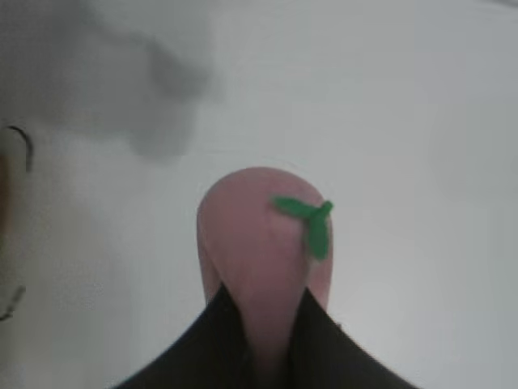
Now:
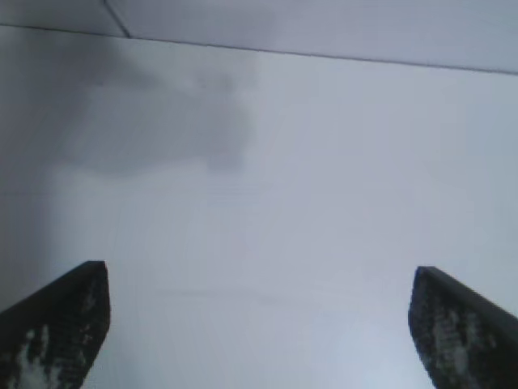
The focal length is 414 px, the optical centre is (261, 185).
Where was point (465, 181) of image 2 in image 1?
out of view
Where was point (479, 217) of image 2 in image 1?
out of view
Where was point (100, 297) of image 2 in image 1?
on the gripper
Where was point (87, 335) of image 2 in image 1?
on the gripper
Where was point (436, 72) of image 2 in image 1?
out of view
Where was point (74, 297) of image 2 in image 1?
on the gripper
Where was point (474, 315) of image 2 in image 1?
on the gripper
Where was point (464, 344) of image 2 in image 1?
on the gripper
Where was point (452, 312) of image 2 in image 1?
on the gripper
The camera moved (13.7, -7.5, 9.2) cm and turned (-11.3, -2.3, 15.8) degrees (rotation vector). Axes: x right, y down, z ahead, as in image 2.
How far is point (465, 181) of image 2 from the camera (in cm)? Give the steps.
Same point in image 1: out of view, so can't triangulate
Estimated depth ≈ 33.9 cm
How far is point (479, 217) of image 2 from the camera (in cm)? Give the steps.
Same point in image 1: out of view, so can't triangulate
Estimated depth ≈ 33.6 cm
